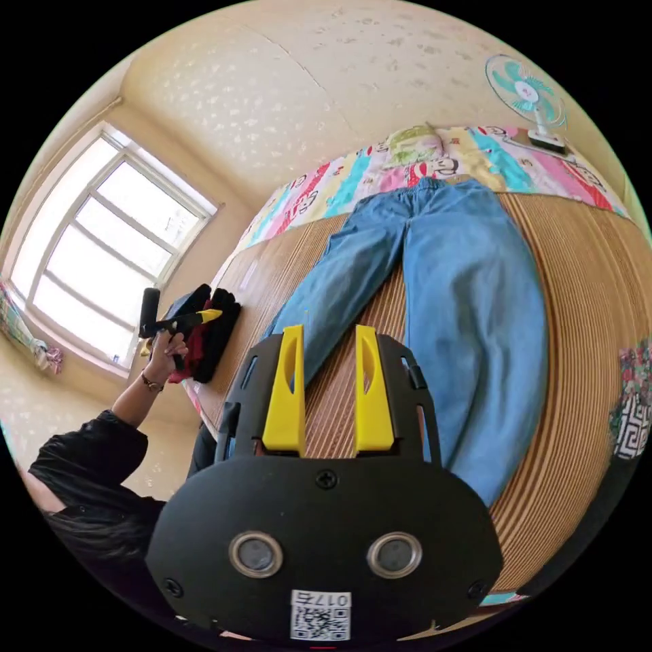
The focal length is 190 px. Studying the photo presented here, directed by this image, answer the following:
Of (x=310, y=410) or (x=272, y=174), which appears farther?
(x=272, y=174)

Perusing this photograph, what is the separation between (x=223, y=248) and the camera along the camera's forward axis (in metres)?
1.578

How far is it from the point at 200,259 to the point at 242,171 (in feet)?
2.983

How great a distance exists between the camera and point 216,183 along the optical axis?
4.426ft

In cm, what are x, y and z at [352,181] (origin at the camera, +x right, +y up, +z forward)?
(11.0, 69.8, 71.0)

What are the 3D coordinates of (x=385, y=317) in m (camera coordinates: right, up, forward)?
(0.112, 0.032, 0.368)

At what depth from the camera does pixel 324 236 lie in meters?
0.622

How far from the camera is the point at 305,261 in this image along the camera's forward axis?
61.4 centimetres

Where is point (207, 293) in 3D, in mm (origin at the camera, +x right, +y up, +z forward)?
(-465, 156, 635)

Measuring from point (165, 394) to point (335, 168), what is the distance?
2.340 m

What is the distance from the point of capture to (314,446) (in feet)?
1.095

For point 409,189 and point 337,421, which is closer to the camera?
point 337,421

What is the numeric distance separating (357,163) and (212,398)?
1.323 meters

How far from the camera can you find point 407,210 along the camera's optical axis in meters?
0.440

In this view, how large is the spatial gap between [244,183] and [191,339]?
5.570ft

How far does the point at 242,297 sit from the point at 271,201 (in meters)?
1.059

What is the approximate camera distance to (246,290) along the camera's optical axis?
2.614ft

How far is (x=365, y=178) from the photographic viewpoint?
2.181 ft

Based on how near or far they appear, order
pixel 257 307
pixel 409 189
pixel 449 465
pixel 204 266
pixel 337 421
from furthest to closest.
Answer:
1. pixel 204 266
2. pixel 257 307
3. pixel 409 189
4. pixel 337 421
5. pixel 449 465

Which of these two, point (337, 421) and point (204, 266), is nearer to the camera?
point (337, 421)

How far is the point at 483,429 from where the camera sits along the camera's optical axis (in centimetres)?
20.1

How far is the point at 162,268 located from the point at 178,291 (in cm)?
30.8

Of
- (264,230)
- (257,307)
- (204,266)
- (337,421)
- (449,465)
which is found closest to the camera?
(449,465)
